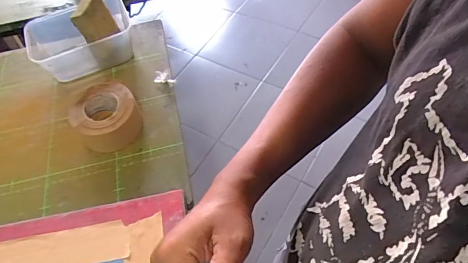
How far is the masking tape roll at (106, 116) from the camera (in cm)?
56.4
